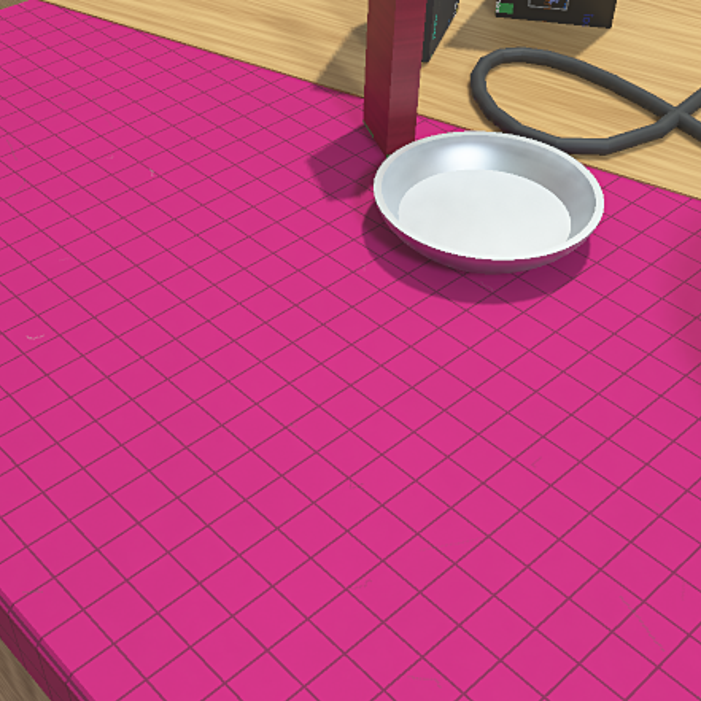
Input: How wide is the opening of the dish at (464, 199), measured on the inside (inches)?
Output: roughly 2.7 in
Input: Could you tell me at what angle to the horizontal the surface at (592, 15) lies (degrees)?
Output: roughly 90 deg
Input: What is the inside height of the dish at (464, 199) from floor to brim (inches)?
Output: roughly 0.4 in
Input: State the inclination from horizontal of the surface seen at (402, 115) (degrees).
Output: roughly 90 deg
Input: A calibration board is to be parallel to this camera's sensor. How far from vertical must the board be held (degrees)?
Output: roughly 42 deg
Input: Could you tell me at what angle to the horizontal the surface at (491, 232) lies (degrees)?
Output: roughly 0 deg
